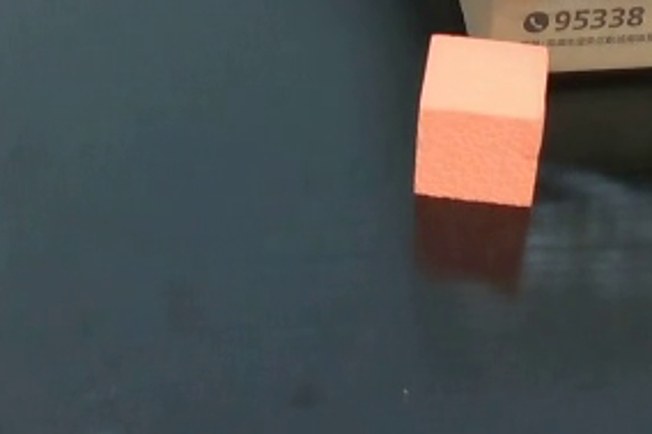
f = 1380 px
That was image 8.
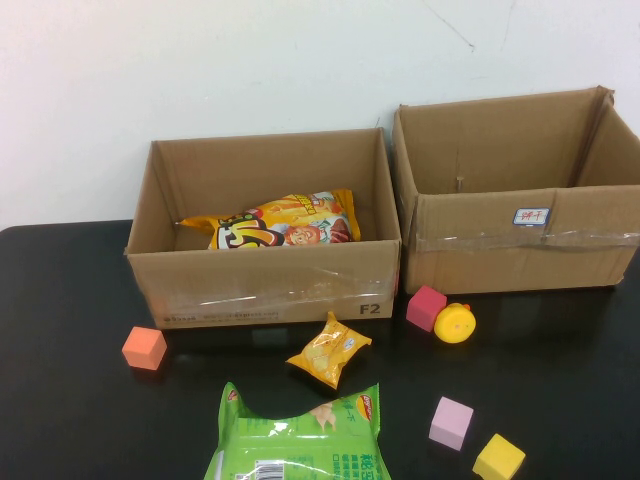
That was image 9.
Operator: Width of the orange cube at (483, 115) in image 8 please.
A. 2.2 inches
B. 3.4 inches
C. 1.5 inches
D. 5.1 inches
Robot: C
